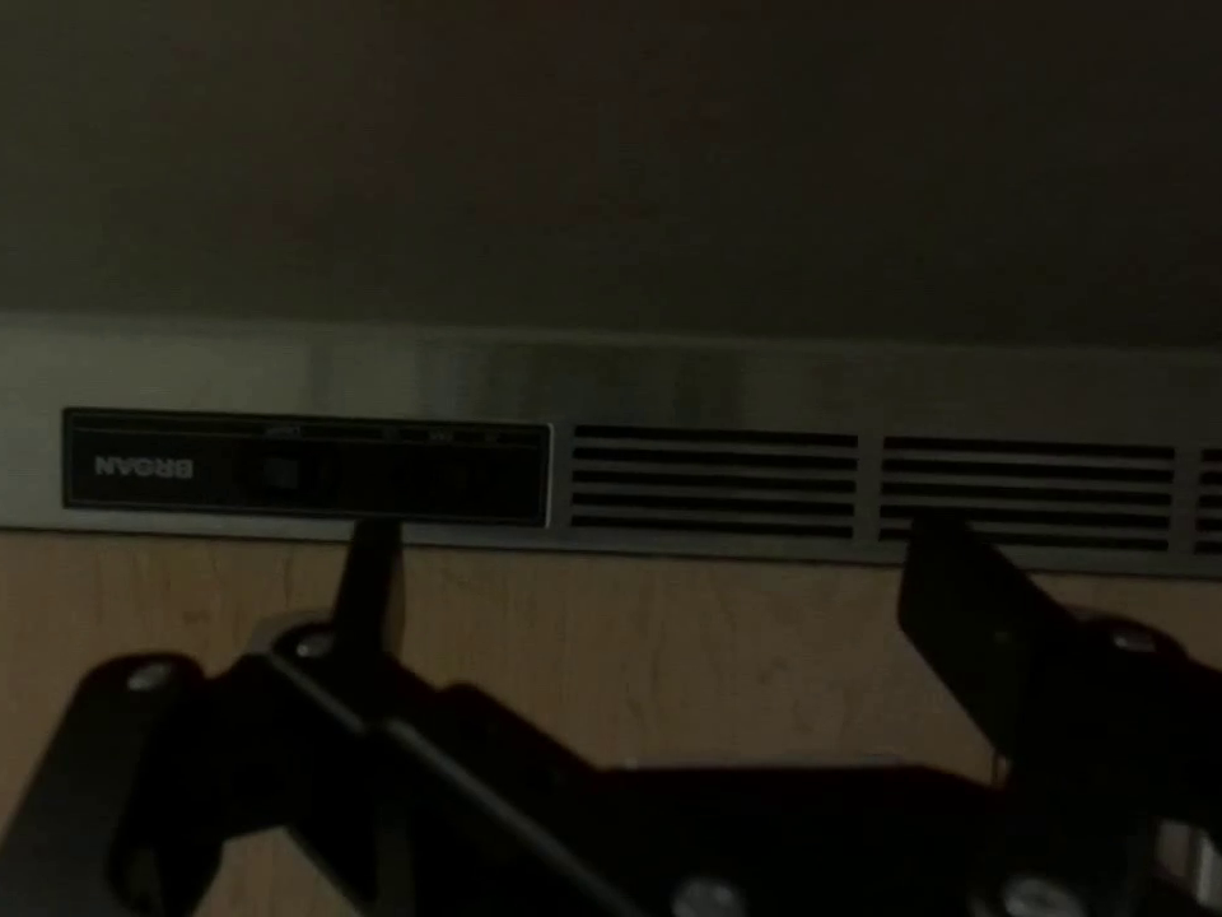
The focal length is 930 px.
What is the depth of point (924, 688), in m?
0.275
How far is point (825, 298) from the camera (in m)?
0.240
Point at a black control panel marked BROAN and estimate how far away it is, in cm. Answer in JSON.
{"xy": [196, 464], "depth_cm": 27.5}
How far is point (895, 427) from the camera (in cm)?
26.5
